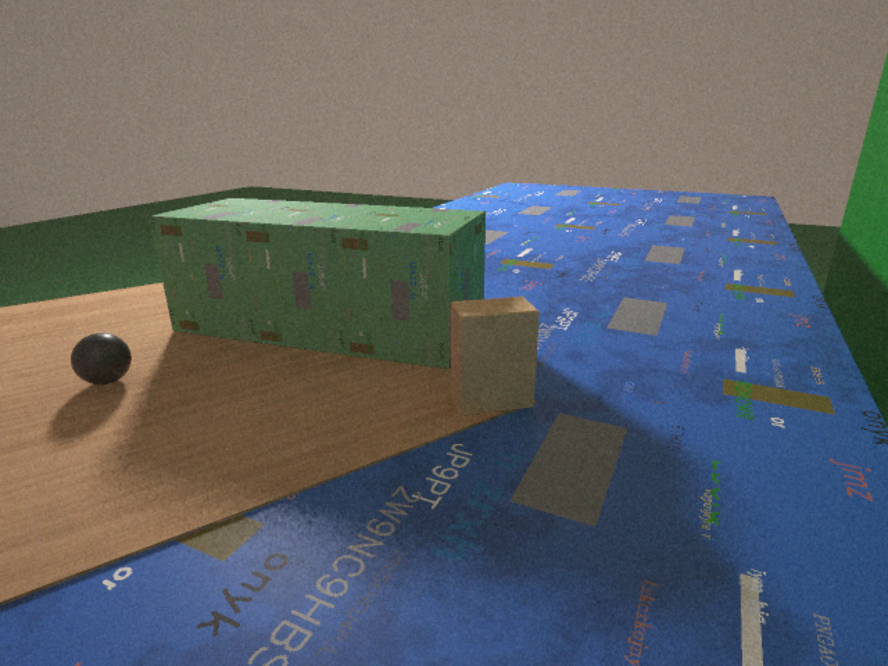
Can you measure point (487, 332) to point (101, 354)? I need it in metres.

about 0.244 m

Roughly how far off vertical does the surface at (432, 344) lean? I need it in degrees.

about 0 degrees

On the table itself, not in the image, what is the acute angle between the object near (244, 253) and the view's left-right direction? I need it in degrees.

about 18 degrees

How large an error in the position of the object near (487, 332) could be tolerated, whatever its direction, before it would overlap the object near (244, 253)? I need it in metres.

about 0.036 m

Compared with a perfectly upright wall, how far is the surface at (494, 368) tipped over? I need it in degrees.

about 0 degrees

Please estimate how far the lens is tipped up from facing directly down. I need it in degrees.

about 68 degrees

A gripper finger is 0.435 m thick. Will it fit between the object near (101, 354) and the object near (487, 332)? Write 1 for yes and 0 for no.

0

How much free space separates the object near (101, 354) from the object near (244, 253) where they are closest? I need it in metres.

about 0.069 m

